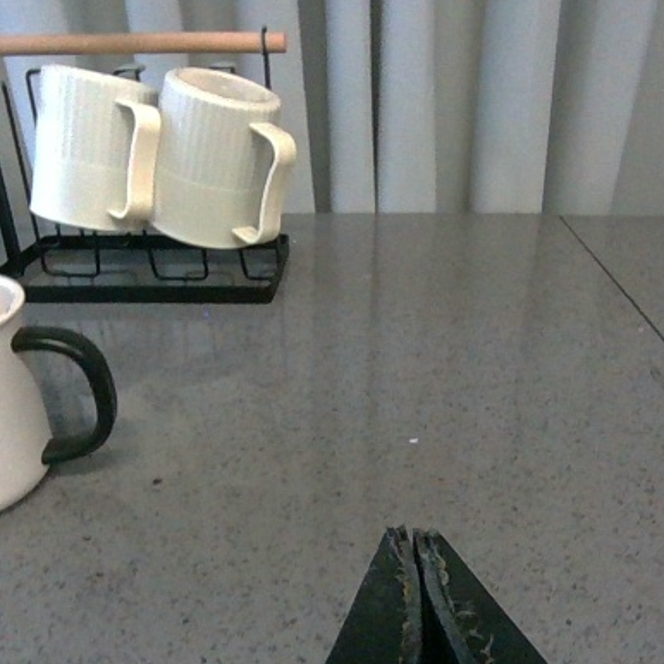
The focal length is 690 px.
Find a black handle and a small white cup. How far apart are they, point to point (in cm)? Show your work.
Black handle: pixel (57, 339), depth ≈ 28.5 cm
Small white cup: pixel (86, 166), depth ≈ 44.6 cm
Difference in the image plane ≈ 13.4 cm
Depth difference = 44.6 − 28.5 = 16.1 cm
Straight-line distance = √(difference in the image plane² + depth difference²) = √(13.4² + 16.1²) = 20.9 cm
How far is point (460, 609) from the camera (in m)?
0.081
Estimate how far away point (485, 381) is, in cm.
39.9
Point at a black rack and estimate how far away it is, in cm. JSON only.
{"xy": [83, 265], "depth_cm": 58.3}
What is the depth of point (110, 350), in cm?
44.2
